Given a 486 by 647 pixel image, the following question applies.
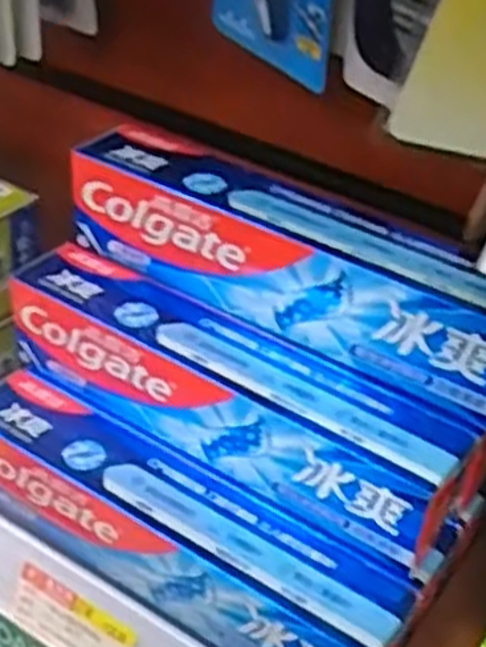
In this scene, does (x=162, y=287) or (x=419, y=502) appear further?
(x=162, y=287)

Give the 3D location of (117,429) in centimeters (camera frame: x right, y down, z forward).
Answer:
(-5.4, 4.5, 40.1)

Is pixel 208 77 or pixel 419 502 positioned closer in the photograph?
pixel 419 502

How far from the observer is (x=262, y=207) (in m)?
0.38

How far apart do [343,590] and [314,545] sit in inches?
0.89

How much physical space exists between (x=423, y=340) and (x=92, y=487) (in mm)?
142

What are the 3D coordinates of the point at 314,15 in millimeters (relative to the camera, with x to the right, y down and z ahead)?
(33, -143, 451)

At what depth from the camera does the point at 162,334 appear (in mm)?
380

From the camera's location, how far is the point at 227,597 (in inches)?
13.72

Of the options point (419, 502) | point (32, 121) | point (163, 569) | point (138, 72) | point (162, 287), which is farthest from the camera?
point (32, 121)

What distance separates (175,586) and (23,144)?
66.1 cm

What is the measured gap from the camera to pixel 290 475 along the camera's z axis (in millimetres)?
362

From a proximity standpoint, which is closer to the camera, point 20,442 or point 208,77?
point 20,442

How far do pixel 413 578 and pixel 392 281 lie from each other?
111 millimetres

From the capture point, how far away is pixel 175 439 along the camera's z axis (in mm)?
393

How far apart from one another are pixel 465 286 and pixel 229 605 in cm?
14.7

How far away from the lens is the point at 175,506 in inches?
14.57

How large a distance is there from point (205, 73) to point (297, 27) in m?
0.21

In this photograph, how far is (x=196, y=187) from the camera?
0.39 meters

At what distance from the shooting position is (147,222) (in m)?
0.40

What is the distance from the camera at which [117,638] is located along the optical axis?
15.32 inches

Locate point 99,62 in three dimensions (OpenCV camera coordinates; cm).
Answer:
(-9.6, -17.5, 65.1)

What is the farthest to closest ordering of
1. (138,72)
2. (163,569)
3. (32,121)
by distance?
1. (32,121)
2. (138,72)
3. (163,569)
